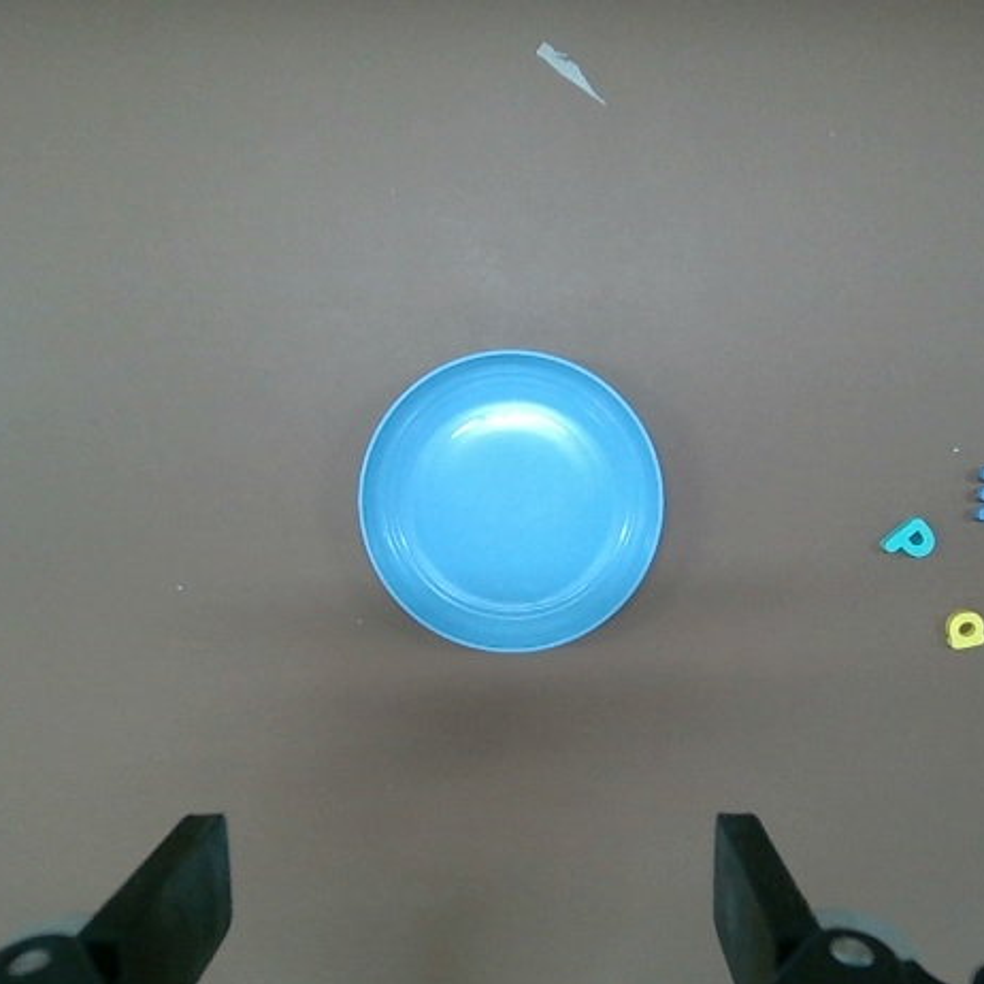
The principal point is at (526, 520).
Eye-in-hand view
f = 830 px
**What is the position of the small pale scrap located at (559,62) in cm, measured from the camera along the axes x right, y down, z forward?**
(2.1, -29.3, 52.5)

